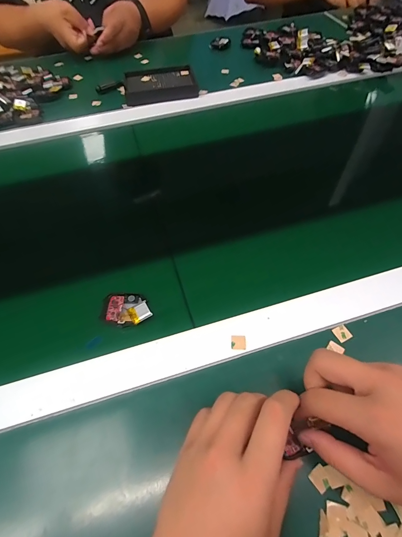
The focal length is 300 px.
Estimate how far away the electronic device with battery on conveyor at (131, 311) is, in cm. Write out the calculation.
Edges: (104, 314), (152, 313)
Physical size ≈ 5.1 cm
Apparent size = √((152 - 104)² + (314 - 313)²) = 48 px
Depth = focal length × physical size / apparent size = 300 × 5.1 / 48 = 31.9 cm
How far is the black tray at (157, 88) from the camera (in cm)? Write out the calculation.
Edges: (124, 90), (195, 81)
Physical size ≈ 14.1 cm
Apparent size = √((195 - 124)² + (90 - 81)²) = 72 px
Depth = focal length × physical size / apparent size = 300 × 14.1 / 72 = 58.8 cm
